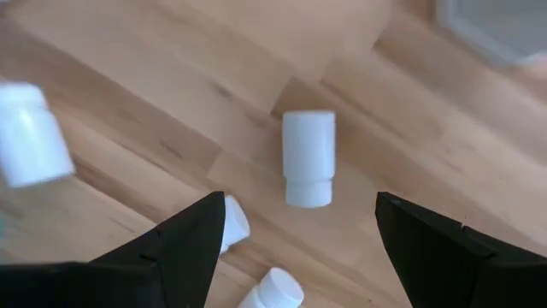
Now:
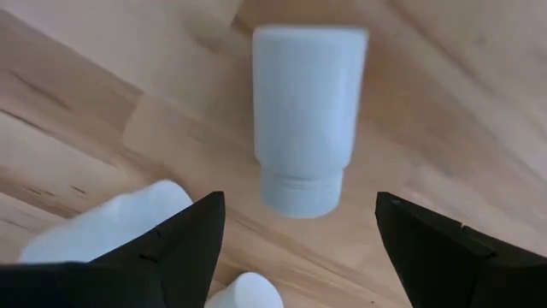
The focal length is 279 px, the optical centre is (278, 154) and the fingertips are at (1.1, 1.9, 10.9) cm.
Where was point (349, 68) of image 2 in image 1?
[328, 127]
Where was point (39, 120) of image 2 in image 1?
[164, 163]
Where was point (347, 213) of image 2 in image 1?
[342, 222]
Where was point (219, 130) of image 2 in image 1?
[262, 168]
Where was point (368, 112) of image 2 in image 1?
[344, 157]
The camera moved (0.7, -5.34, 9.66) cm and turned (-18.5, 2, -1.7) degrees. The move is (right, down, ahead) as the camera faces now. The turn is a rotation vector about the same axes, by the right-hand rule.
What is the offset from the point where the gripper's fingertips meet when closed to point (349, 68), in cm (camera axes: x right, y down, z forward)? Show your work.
Same point in image 1: (328, 127)
Lens distortion: small
Without the rotation = (328, 127) rotated by (18.5, -2, 1.7) degrees = (324, 32)
Parallax in y = 32 - 68 = -36 px
Pixels from centre = 32 - 154 = -122 px
Depth = (focal length * move down - pixels from centre * move ahead) / parallax = (279 * (-5.34) - (-122) * 9.66) / (-36) = (-1489.86 - (-1178.52)) / (-36) = -311.34 / (-36) = 8.6 cm
Right of the camera = (x - centre x) * depth / focal length = (349 - 278) * 8.6 / 279 = 2.2 cm
Down from the camera = (y - centre y) * depth / focal length = (68 - 154) * 8.6 / 279 = -2.7 cm
Offset = (right, down, depth) - fingertips = (2.2, -2.7, 8.6) - (1.1, 1.9, 10.9) = (1.1, -4.6, -2.3) cm
If I closed now, would that point be between the fingertips? no
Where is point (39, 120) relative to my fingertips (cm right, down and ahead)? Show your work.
Same point in image 1: (164, 163)
Lens distortion: small
Without the rotation = (164, 163) rotated by (18.5, -2, 1.7) degrees = (148, 66)
Parallax in x = 148 - 39 = 109 px
Pixels from centre = 148 - 278 = -130 px
Depth = (focal length * move right - pixels from centre * move ahead) / parallax = (279 * 0.7 - (-130) * 9.66) / 109 = (195.3 - (-1255.8)) / 109 = 1451.1 / 109 = 13.3 cm
Right of the camera: about -11.6 cm
Down from the camera: about -1.7 cm
Offset = (right, down, depth) - fingertips = (-11.6, -1.7, 13.3) - (1.1, 1.9, 10.9) = (-12.7, -3.6, 2.4) cm
If I closed now, would that point be between the fingertips? no
